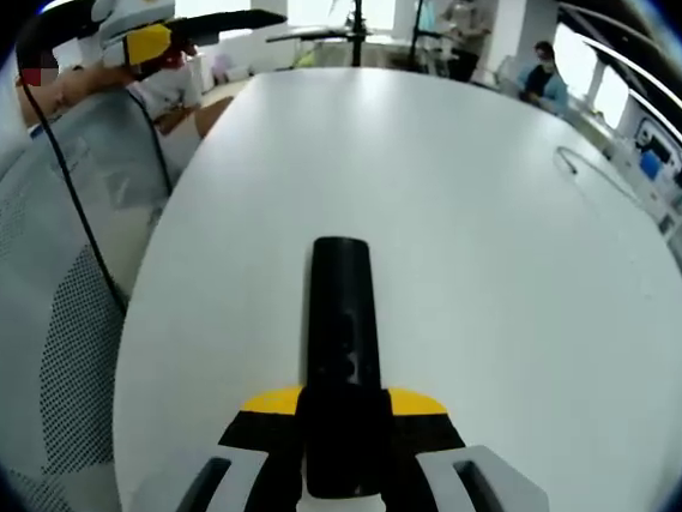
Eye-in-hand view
| 3D dist the surface at column 527, row 186 to the surface at column 390, row 79 | 421 millimetres |
| lens-to-surface at column 164, row 245 distance | 176 millimetres |
| proximity winner the surface at column 390, row 79 vs the surface at column 527, row 186 | The surface at column 527, row 186 |
| camera depth of the surface at column 438, row 331 | 141 millimetres |
| the surface at column 482, row 432 z distance from camera | 102 millimetres |
| camera range to the surface at column 263, row 80 | 472 millimetres |
